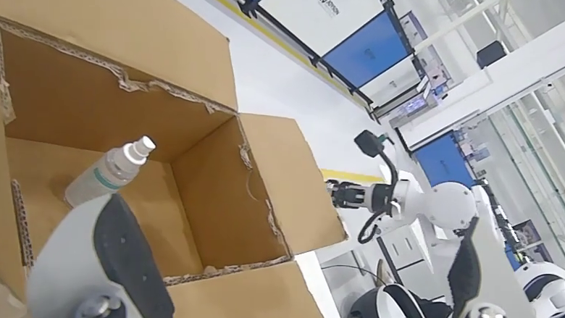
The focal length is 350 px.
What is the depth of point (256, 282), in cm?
37.2
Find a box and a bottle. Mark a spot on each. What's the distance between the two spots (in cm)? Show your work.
Box: at (67, 68), depth ~ 31.9 cm
Bottle: at (114, 175), depth ~ 36.6 cm
Difference across the image ~ 10.1 cm
Depth difference = 36.6 - 31.9 = 4.7 cm
Distance = sqrt(difference across the image**2 + depth difference**2) = sqrt(10.1**2 + 4.7**2) = 11.1 cm
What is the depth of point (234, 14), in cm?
272.1
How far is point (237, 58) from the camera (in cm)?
247.0
